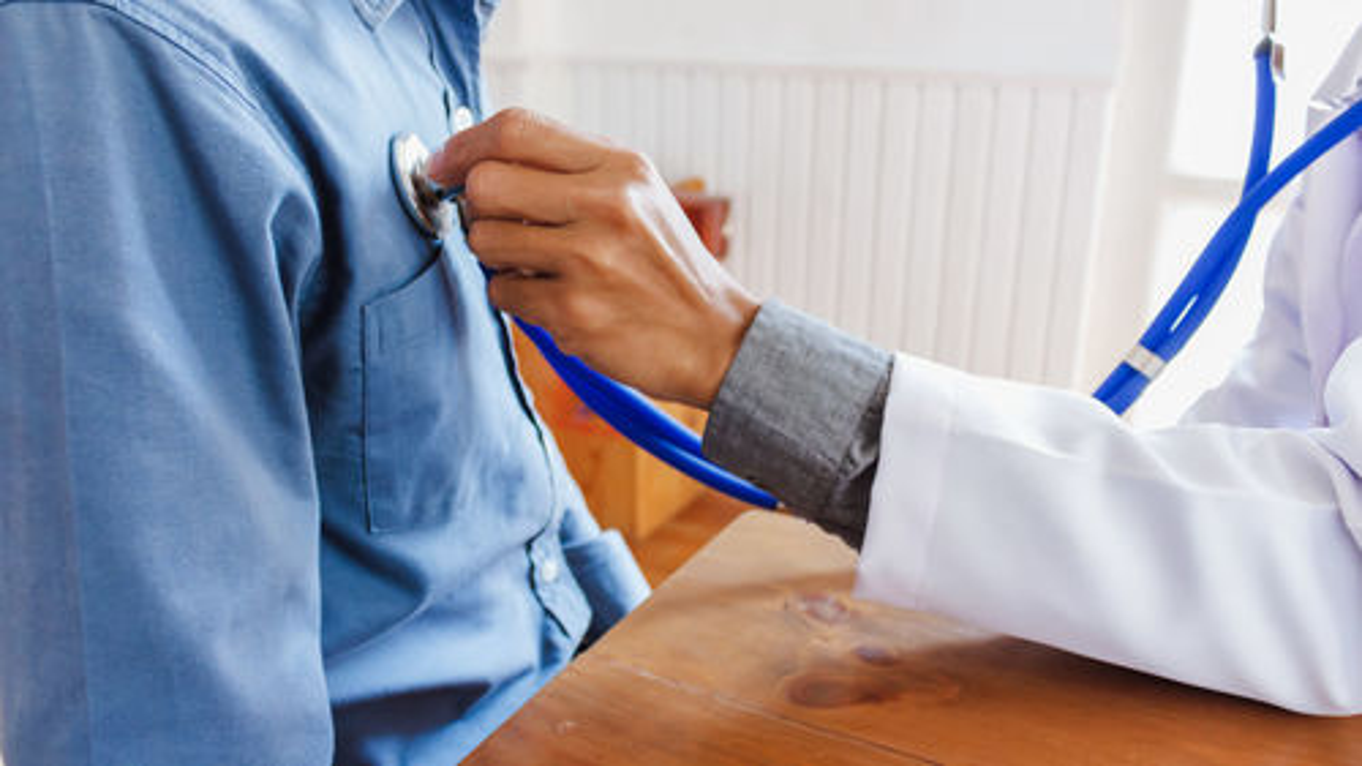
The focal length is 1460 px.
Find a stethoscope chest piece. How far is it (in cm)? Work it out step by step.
Location: (420, 186)
Edges: (399, 134), (442, 238)
Size in the image = √((442 − 399)² + (238 − 134)²) = 113 px
Real size ≈ 4.5 cm
Depth = focal length × real size ÷ size in the image = 1460 × 4.5 ÷ 113 = 58.1 cm
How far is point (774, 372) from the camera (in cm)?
54.3
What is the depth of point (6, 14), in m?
0.452
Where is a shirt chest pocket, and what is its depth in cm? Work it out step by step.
Location: (429, 404)
Edges: (426, 527), (429, 265)
Size in the image = √((429 − 426)² + (527 − 265)²) = 262 px
Real size ≈ 10.7 cm
Depth = focal length × real size ÷ size in the image = 1460 × 10.7 ÷ 262 = 59.6 cm
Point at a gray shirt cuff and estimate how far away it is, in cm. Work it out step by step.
Location: (804, 418)
Edges: (769, 301), (853, 546)
Size in the image = √((853 − 769)² + (546 − 301)²) = 259 px
Real size ≈ 9.6 cm
Depth = focal length × real size ÷ size in the image = 1460 × 9.6 ÷ 259 = 54.1 cm
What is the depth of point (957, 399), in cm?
54.6
